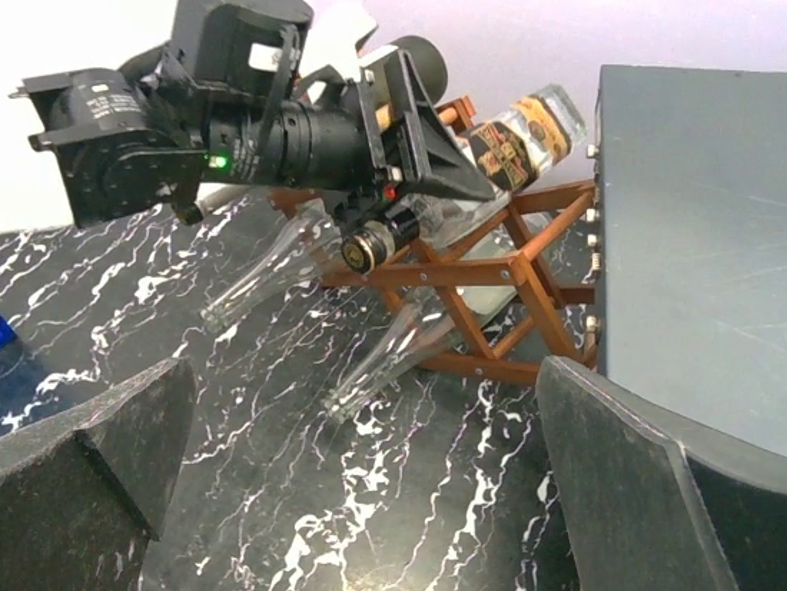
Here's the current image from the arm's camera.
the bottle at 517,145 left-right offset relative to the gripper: 12.2 cm right
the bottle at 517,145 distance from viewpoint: 49.7 cm
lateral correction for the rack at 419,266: Right
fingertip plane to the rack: 28.0 cm
